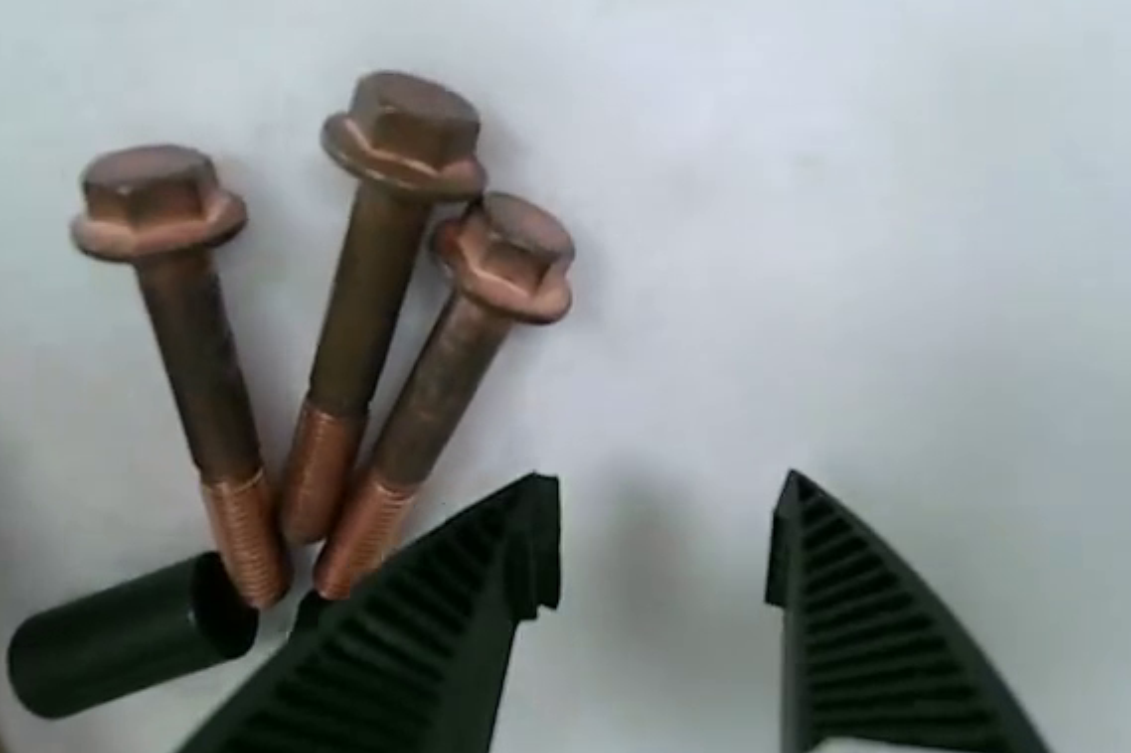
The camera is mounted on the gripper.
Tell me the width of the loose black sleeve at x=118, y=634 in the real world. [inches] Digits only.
0.7

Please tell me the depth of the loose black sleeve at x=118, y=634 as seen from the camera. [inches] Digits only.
5.7

